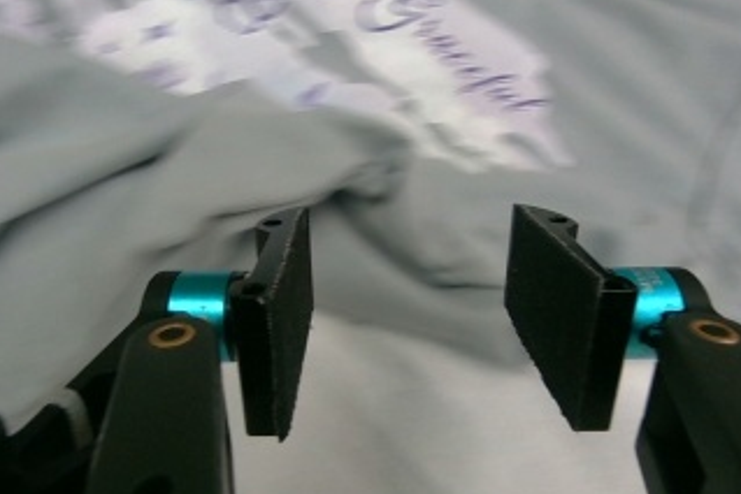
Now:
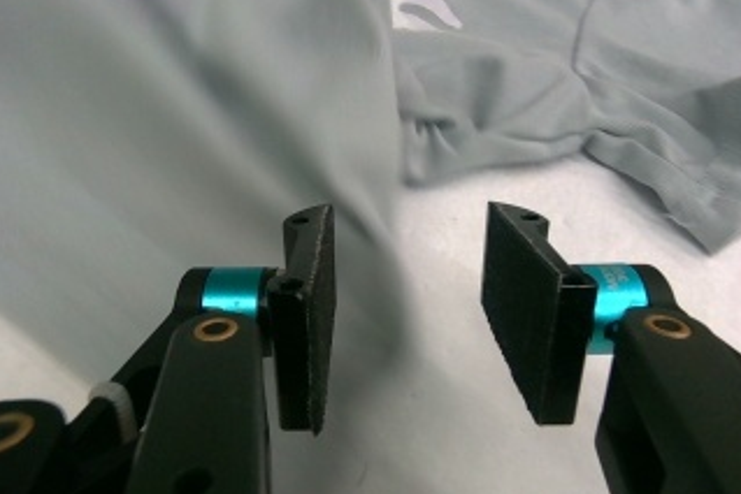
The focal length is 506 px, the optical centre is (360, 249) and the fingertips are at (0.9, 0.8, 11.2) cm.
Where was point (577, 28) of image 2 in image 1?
[698, 175]
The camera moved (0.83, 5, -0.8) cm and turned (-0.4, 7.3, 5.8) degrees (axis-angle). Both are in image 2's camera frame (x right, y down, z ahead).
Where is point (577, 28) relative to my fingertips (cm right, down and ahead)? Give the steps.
Match in image 1: (698, 175)
Lens distortion: small
With the camera's turn undone = (698, 175) rotated by (0.4, -7.3, -5.8) degrees = (604, 148)
Shift in y = 148 - 28 = 120 px
Pixels from centre = 148 - 249 = -101 px
Depth = (focal length × move down - pixels from centre × move ahead) / shift = (506 × 5 - (-101) × (-0.8)) / 120 = (2530 - 80.8) / 120 = 2449.2 / 120 = 20.4 cm
Right of the camera = (x - centre x) × depth / focal length = (577 - 360) × 20.4 / 506 = 8.7 cm
Down from the camera = (y - centre y) × depth / focal length = (28 - 249) × 20.4 / 506 = -8.9 cm
From the fingertips = (right, down, depth) - fingertips = (8.7, -8.9, 20.4) - (0.9, 0.8, 11.2) = (7.8, -9.7, 9.2) cm
If I closed now, would that point be between the fingertips? no
